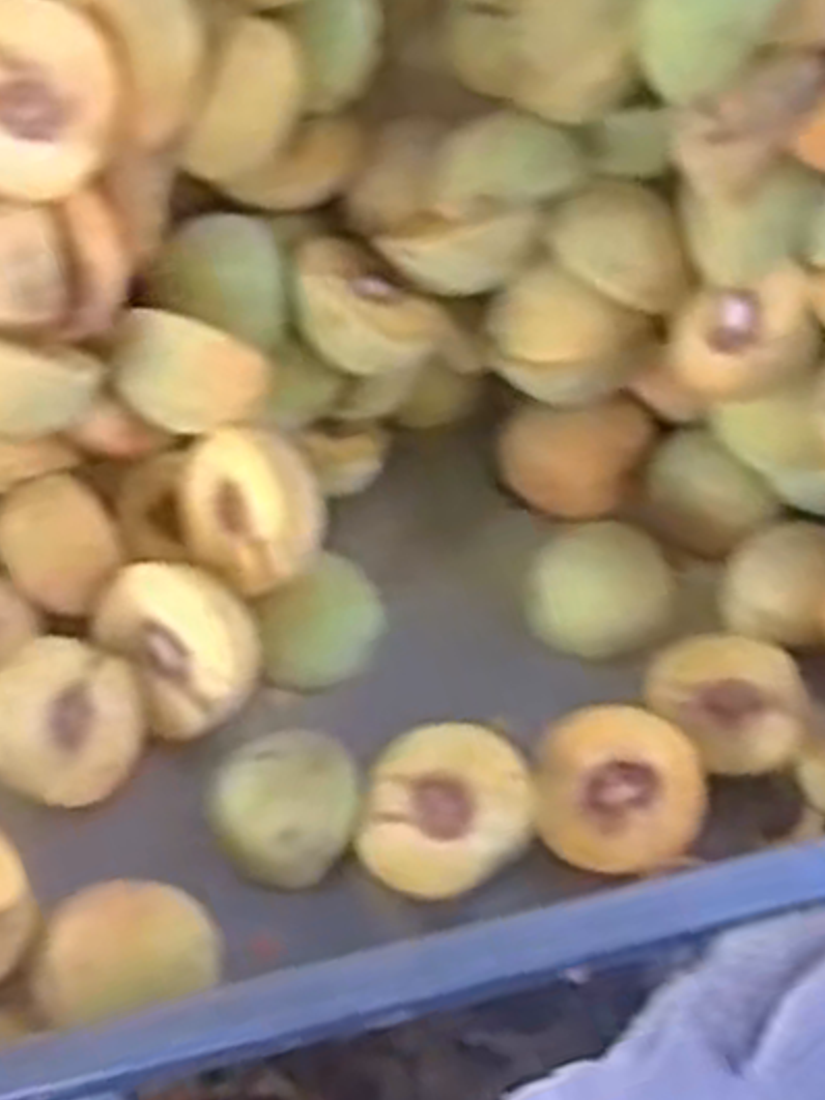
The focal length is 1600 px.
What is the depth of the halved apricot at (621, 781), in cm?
60.7
